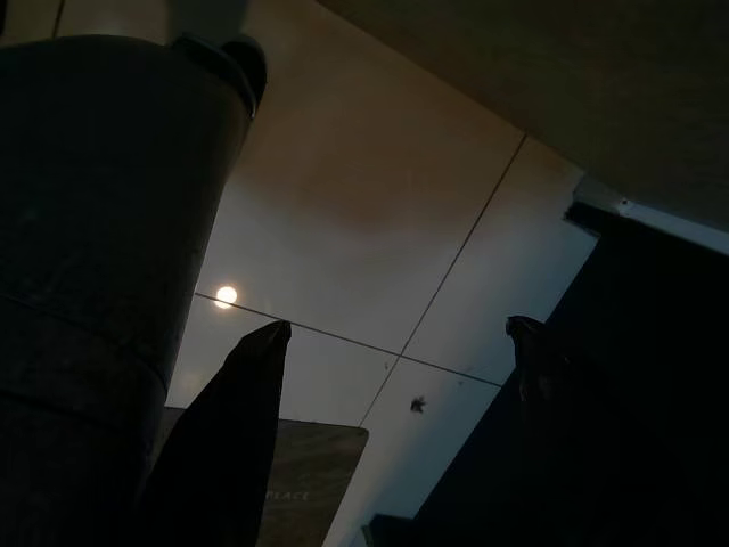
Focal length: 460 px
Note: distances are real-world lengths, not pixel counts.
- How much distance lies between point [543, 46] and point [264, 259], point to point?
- 48.4 cm
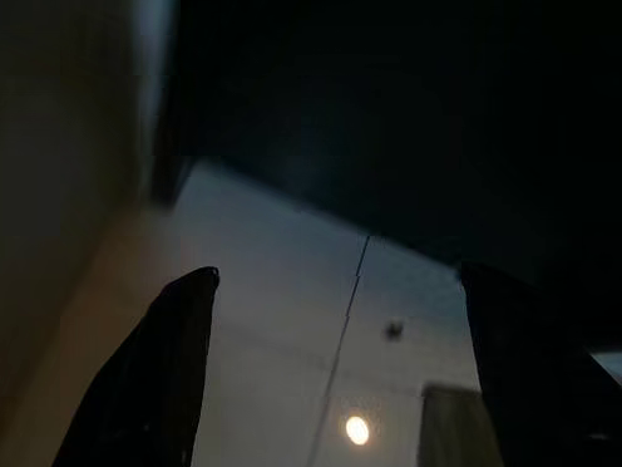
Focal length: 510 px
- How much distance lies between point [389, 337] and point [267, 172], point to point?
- 36.9 cm
